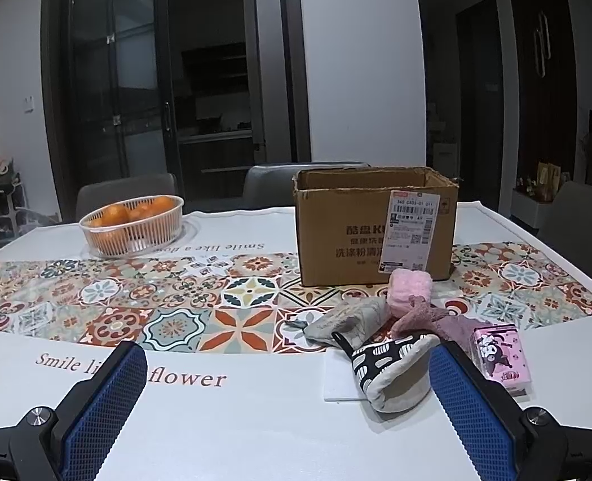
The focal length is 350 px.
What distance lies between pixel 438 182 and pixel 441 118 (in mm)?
3570

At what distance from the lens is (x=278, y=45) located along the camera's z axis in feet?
5.19

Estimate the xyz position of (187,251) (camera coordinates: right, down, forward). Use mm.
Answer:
(-219, 23, 678)

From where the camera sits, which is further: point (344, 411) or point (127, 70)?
point (127, 70)

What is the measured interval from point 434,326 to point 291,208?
623mm

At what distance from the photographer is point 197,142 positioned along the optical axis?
137.65 inches

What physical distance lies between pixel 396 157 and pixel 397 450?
1.57m

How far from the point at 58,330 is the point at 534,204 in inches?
105.64

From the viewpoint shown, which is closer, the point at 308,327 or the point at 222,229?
the point at 308,327

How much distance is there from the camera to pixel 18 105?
1546 millimetres

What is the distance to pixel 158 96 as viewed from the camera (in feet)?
5.41

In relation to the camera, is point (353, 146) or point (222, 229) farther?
point (353, 146)

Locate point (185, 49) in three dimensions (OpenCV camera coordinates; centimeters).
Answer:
(-120.1, -210.3, 325.4)

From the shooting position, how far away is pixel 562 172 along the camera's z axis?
82.99 inches

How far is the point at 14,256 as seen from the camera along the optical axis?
71.7cm

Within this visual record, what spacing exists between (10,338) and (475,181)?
12.305ft

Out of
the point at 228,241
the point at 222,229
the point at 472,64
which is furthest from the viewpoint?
the point at 472,64

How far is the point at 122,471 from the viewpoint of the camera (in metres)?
0.22

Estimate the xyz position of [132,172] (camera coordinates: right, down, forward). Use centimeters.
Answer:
(-95.1, -39.9, 184.3)

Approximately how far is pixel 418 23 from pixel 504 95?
1525 mm

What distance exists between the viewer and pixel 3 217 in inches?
62.79

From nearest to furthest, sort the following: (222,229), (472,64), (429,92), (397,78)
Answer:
(222,229)
(397,78)
(472,64)
(429,92)

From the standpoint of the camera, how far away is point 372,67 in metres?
1.49
